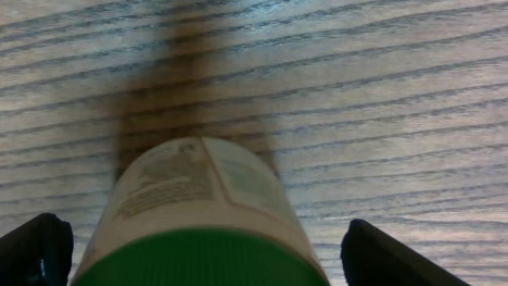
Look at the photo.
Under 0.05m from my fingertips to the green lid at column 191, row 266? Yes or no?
yes
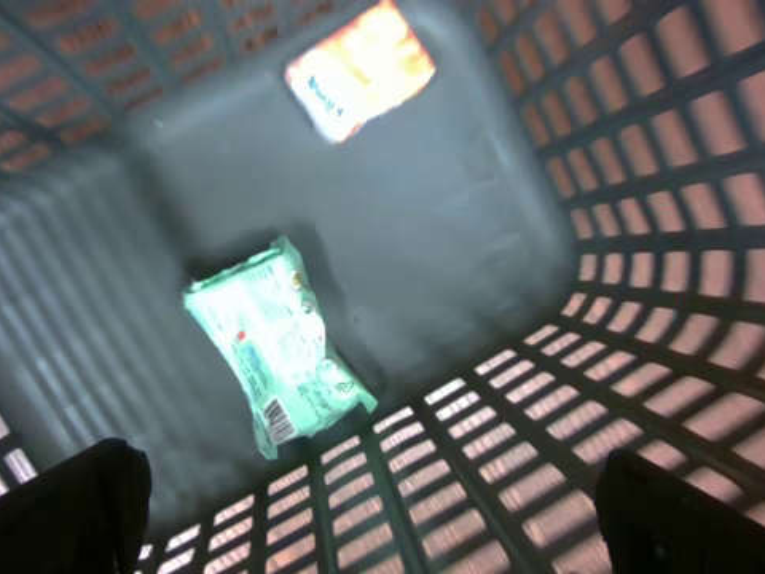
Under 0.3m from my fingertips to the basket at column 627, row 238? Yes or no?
yes
